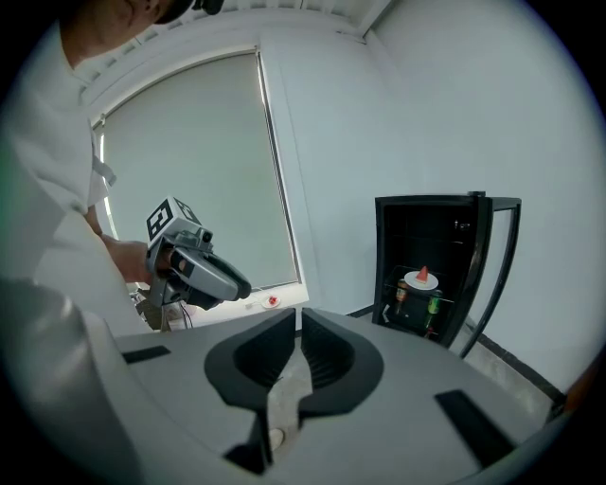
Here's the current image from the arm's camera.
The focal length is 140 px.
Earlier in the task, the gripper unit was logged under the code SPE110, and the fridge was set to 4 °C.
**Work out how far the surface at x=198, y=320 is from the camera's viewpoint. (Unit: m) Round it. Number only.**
0.88

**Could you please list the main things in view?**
A small black fridge, white plates with red food, bottles, a hand-held gripper with a marker cube, a person, a window blind and black gripper jaws

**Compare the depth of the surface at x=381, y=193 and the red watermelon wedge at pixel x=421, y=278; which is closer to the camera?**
red watermelon wedge at pixel x=421, y=278

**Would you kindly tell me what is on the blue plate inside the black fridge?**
The plate in the fridge is white rather than blue, and it holds a red wedge-shaped piece of food.

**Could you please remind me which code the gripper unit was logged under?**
SPE110

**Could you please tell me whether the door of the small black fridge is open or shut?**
It is open.

